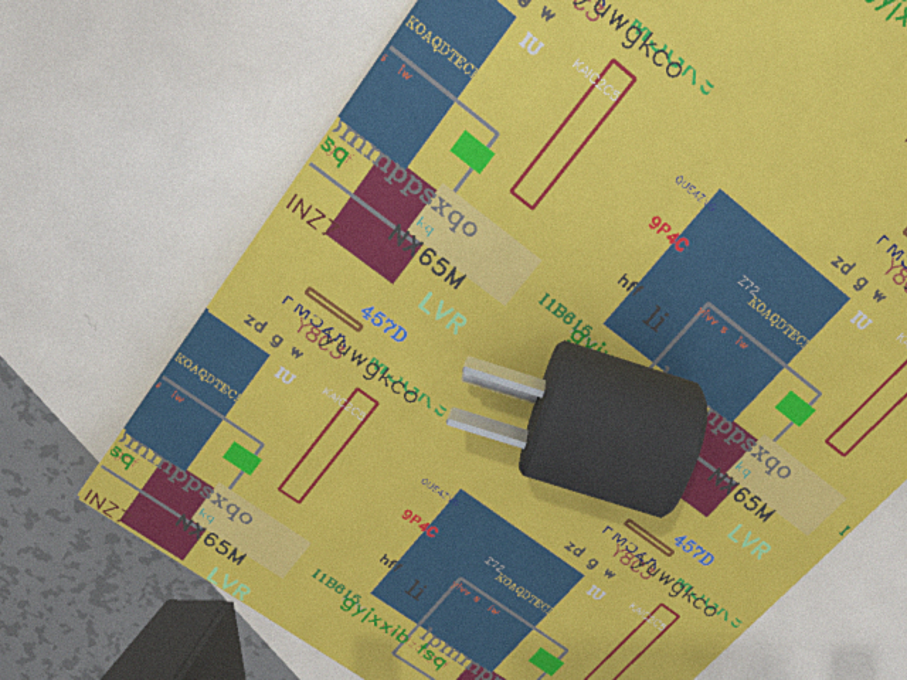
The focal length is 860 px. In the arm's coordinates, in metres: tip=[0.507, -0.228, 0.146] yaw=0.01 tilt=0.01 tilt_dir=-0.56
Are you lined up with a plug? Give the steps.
Plug: pixel (598, 425)
Spot straight below the gripper: (594, 462)
Gap right in the picture ≈ 0.001 m
Gap up in the picture ≈ 0.008 m
Picture right, in the arm's axes = (cos(yaw), sin(yaw)) = (cos(0.01), sin(0.01)) = (1.000, 0.010)
Picture up, in the arm's axes = (-sin(yaw), cos(yaw)) = (-0.010, 1.000)
Move = gap right * picture right + gap up * picture up = 0.001 * (1.000, 0.010) + 0.008 * (-0.010, 1.000) = (0.001, 0.008) m
Goal = tip + move = (0.507, -0.228) + (0.001, 0.008) = (0.508, -0.220) m
Length of the move = sqrt(0.001^2 + 0.008^2) = 0.008 m
Lined up (within 0.02 m)? 0.008 < 0.02, so yes
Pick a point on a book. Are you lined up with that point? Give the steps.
Book: pixel (658, 234)
Spot straight below the gripper: (594, 462)
Gap right in the picture ≈ 0.014 m
Gap up in the picture ≈ 0.042 m
Picture right, in the arm's axes = (cos(yaw), sin(yaw)) = (cos(0.01), sin(0.01)) = (1.000, 0.010)
Picture up, in the arm's axes = (-sin(yaw), cos(yaw)) = (-0.010, 1.000)
Move = gap right * picture right + gap up * picture up = 0.014 * (1.000, 0.010) + 0.042 * (-0.010, 1.000) = (0.014, 0.042) m
Goal = tip + move = (0.507, -0.228) + (0.014, 0.042) = (0.521, -0.186) m
Length of the move = sqrt(0.014^2 + 0.042^2) = 0.044 m
Lined up (within 0.02 m)? 0.044 >= 0.02, so no
